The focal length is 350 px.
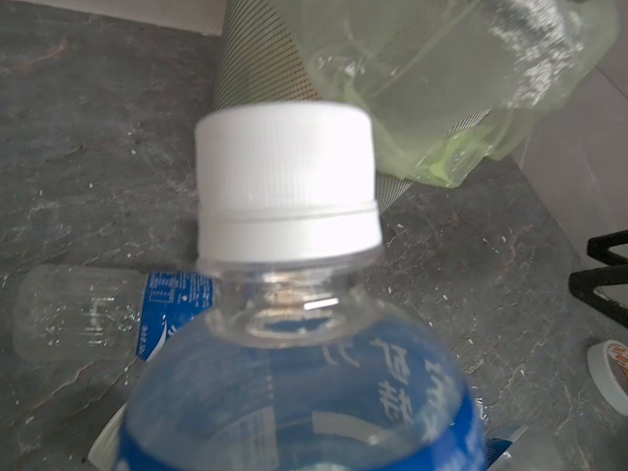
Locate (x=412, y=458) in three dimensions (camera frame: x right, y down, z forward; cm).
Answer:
(1.5, 3.2, 5.4)

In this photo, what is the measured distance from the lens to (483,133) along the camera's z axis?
271 mm

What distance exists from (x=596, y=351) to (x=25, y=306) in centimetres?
67.4

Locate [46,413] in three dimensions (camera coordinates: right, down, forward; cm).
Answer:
(-18.6, 11.6, 24.2)

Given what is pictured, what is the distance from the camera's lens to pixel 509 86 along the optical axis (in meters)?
0.178

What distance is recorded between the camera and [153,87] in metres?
0.430

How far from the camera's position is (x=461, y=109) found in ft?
0.654

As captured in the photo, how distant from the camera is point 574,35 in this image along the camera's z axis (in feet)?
0.567

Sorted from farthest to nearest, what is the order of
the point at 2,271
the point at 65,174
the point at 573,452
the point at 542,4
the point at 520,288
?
1. the point at 520,288
2. the point at 573,452
3. the point at 65,174
4. the point at 2,271
5. the point at 542,4

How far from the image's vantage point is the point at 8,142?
323mm

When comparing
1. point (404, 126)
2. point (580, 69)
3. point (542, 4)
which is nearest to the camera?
point (542, 4)

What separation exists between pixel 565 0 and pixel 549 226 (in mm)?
583

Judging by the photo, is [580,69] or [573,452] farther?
[573,452]

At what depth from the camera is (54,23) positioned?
415mm

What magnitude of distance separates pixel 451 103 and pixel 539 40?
4.5 cm

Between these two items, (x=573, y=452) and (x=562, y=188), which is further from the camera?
(x=562, y=188)

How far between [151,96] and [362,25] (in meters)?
0.329

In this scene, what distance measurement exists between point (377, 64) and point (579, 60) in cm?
9.9

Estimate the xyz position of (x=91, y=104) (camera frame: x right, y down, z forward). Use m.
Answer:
(-0.243, -0.134, 0.381)

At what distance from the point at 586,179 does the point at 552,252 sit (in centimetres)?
17.7

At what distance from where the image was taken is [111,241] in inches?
12.55

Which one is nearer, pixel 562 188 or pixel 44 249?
pixel 44 249

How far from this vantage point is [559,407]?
44.3 centimetres
